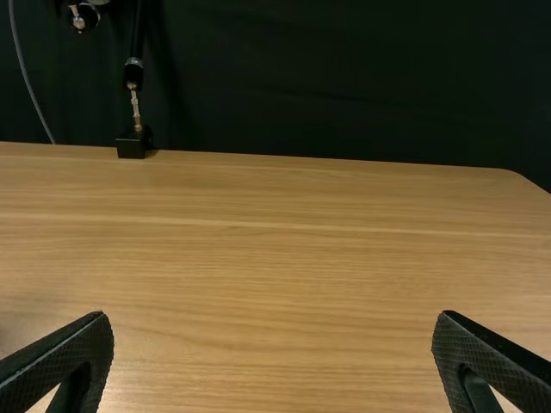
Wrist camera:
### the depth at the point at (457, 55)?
609 mm.

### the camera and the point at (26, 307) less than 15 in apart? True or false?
True.

